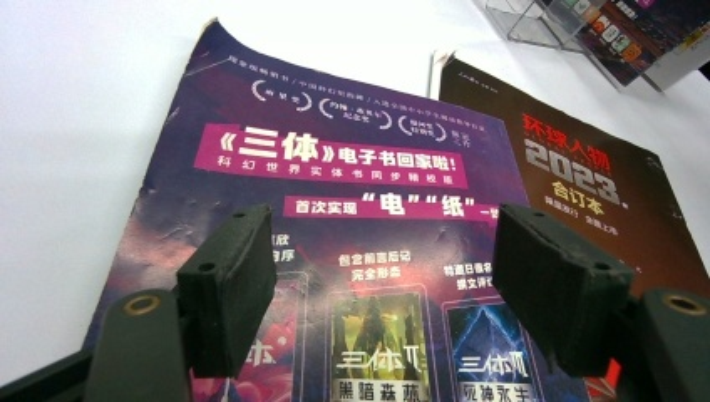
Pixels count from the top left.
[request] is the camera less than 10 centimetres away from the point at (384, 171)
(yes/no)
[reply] No
